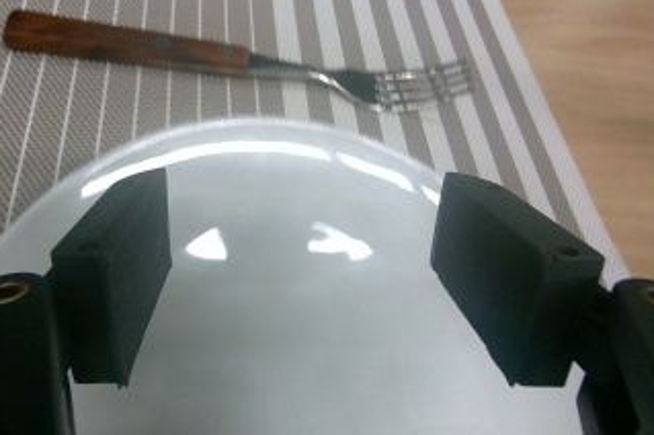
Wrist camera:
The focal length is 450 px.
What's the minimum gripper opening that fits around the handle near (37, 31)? 1.5 cm.
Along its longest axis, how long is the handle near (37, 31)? 10.2 cm.
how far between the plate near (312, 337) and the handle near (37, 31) 16.3 cm.
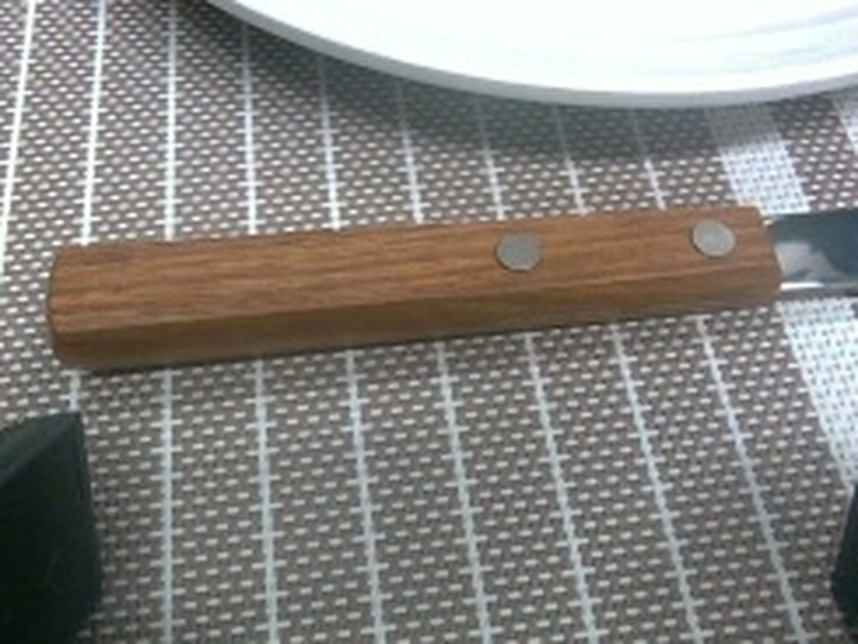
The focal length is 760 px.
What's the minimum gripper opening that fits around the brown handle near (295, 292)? 1.5 cm.
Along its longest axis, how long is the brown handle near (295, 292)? 9.8 cm.
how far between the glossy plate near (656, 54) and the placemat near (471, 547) 8.4 cm.
